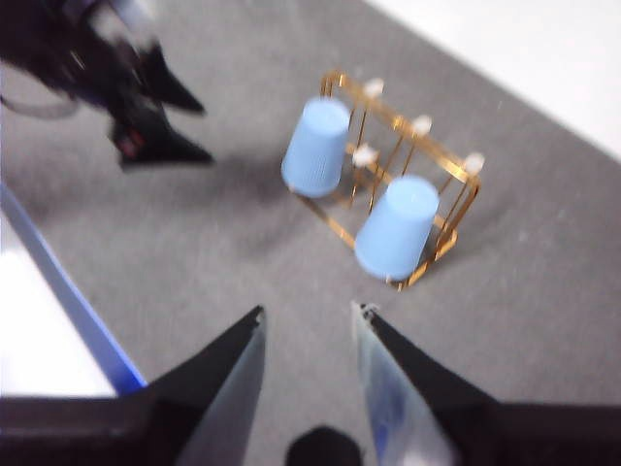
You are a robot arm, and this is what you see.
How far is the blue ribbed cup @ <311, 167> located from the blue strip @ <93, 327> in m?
0.309
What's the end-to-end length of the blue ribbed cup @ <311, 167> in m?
0.125
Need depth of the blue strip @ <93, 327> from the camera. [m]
0.494
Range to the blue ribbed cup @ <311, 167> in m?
0.530
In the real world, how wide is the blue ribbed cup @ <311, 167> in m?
0.067
